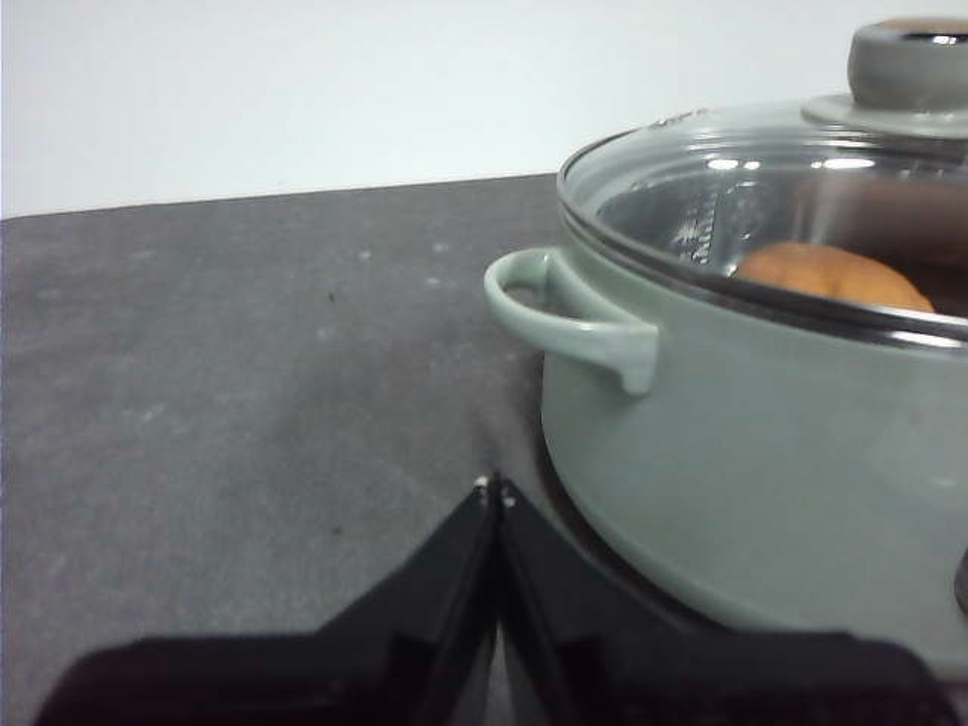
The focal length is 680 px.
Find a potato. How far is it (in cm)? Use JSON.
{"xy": [835, 280], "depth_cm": 28.0}
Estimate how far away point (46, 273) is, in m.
0.571
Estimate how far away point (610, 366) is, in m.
0.215
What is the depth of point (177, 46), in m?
0.668
